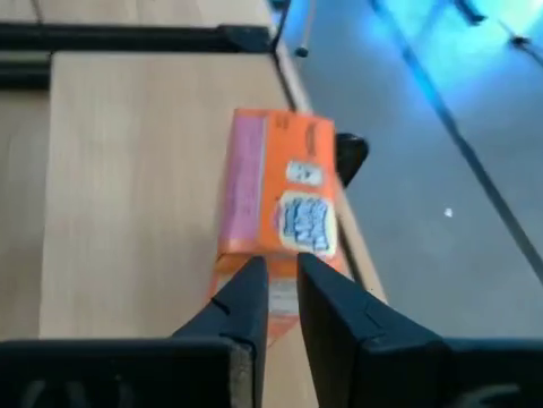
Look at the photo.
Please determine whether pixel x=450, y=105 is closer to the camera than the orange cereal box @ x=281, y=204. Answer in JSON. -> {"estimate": false}
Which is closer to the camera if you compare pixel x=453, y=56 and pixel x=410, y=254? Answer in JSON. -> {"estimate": "pixel x=410, y=254"}
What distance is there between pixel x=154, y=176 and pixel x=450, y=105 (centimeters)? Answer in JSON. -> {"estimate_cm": 210.0}
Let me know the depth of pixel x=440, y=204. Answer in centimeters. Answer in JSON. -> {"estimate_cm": 160.0}
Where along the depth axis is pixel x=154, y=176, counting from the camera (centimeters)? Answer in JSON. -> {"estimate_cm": 26.1}
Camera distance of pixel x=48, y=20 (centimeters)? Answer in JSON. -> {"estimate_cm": 36.1}
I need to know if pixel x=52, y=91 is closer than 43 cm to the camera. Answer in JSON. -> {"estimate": true}
